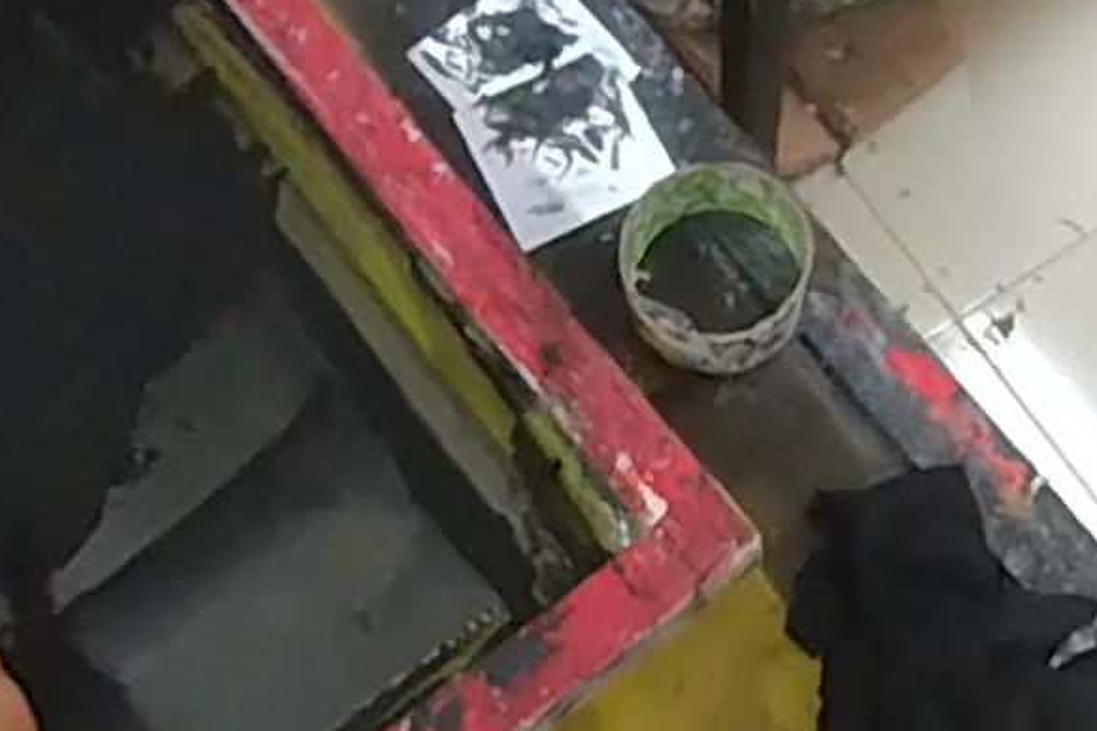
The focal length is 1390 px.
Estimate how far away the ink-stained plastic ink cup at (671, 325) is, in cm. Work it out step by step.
Edge pixels: (716, 163), (716, 377)
Actual size: about 9.4 cm
Size in the image = 377 - 163 = 214 px
Distance from the camera = focal length * actual size / size in the image = 1390 * 9.4 / 214 = 61.1 cm
